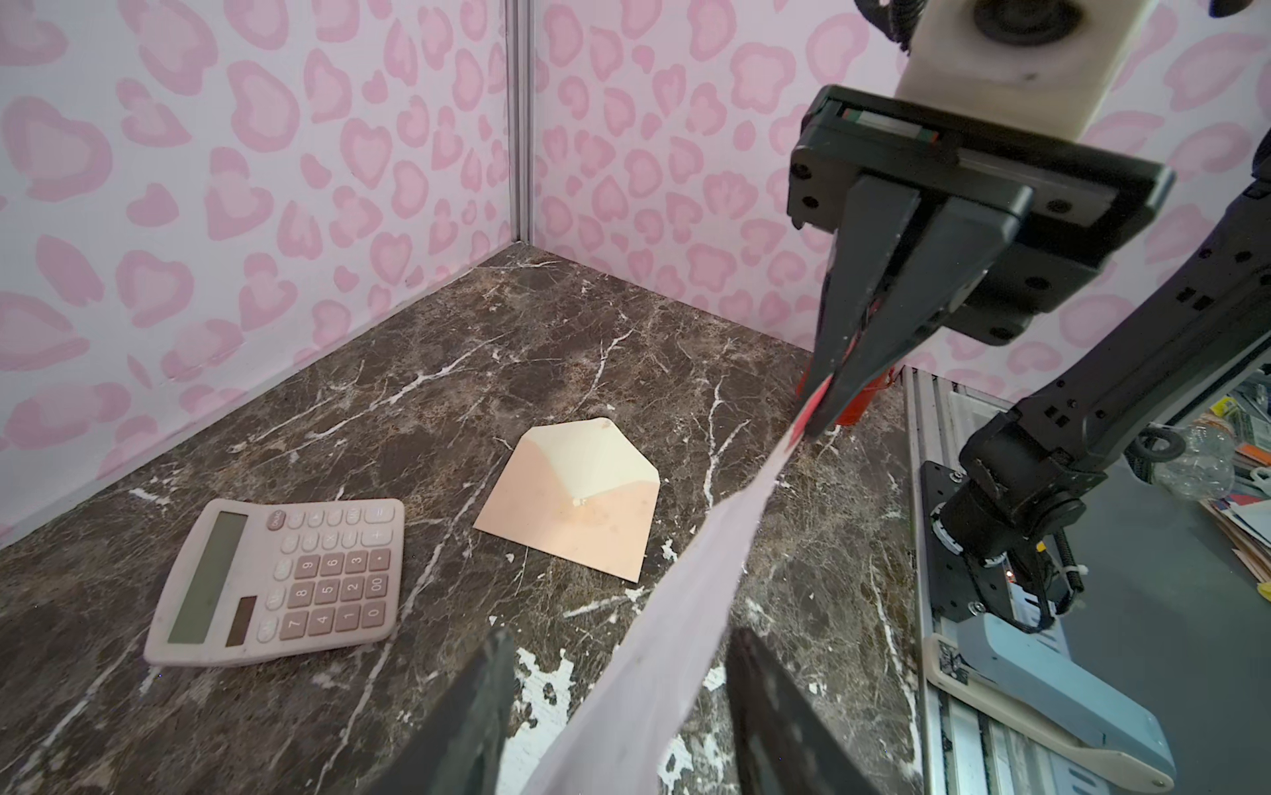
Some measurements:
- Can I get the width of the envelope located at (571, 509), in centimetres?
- 16.1 cm.
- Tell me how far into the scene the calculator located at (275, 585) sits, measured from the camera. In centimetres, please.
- 33.6 cm.
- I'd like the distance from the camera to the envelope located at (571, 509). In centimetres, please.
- 44.4 cm.
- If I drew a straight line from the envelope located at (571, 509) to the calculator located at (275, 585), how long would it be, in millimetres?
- 240 mm.
